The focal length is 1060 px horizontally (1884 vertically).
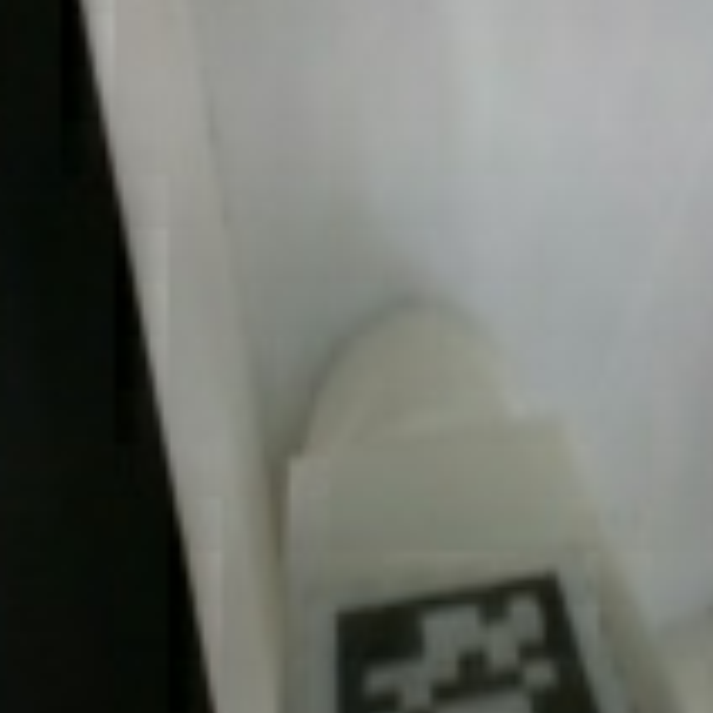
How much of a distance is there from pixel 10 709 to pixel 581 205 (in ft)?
0.289

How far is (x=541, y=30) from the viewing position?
0.138 m

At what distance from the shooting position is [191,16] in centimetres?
13.6

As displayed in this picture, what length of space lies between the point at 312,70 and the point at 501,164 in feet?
0.083

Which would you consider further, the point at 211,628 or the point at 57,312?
the point at 57,312

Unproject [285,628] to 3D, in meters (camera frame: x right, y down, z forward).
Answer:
(-0.006, 0.013, 0.093)

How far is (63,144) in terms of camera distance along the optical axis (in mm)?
139

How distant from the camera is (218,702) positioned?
12.2 cm

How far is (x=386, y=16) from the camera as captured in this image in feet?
0.449

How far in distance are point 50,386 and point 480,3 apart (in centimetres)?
6.3

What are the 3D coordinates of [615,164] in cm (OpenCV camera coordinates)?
(3.4, -1.4, 14.0)

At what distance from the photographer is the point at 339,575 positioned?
0.323 feet

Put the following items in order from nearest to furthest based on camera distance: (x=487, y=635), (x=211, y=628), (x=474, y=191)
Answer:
1. (x=487, y=635)
2. (x=211, y=628)
3. (x=474, y=191)

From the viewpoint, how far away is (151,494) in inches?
5.77

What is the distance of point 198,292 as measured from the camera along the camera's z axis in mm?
123

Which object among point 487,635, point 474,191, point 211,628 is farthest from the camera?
point 474,191

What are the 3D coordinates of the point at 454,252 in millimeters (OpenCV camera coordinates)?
(13, -8, 142)

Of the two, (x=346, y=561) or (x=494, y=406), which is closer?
(x=346, y=561)

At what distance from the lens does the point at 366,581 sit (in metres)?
0.097

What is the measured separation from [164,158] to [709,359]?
0.076m

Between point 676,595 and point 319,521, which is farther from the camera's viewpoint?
point 676,595

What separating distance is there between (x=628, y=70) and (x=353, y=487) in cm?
5.4
